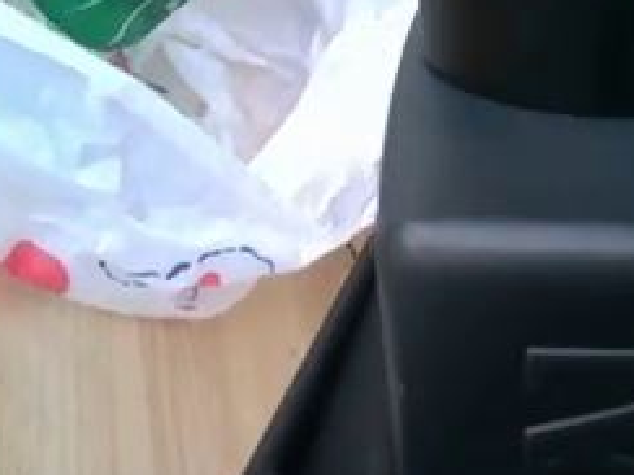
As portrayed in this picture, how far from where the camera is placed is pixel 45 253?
0.26 meters

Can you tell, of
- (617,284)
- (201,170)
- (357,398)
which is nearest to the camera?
(617,284)

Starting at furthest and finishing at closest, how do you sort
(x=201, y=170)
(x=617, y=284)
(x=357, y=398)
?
(x=201, y=170) → (x=357, y=398) → (x=617, y=284)

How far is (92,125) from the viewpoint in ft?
0.84

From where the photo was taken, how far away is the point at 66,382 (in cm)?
27.0

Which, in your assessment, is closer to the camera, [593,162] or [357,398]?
[593,162]

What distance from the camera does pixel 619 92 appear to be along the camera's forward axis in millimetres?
59

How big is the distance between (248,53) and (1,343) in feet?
0.64

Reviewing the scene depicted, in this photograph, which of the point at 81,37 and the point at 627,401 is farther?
the point at 81,37

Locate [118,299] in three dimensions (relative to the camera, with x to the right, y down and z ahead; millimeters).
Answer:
(-60, 20, 287)

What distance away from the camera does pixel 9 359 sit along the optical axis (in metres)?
0.26

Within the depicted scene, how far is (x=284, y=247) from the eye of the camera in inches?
12.37

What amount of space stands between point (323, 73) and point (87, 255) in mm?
151

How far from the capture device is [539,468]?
0.200ft

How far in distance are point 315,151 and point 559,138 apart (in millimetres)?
293

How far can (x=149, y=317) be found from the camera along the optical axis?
12.53 inches

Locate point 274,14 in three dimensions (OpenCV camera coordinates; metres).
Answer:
(-0.017, -0.101, 0.406)

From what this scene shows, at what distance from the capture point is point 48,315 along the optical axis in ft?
0.91

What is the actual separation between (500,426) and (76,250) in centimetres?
22.2

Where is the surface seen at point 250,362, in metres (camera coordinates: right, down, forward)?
(-0.025, 0.052, 0.361)

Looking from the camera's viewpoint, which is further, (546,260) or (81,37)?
(81,37)

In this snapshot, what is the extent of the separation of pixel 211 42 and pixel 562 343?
14.20 inches
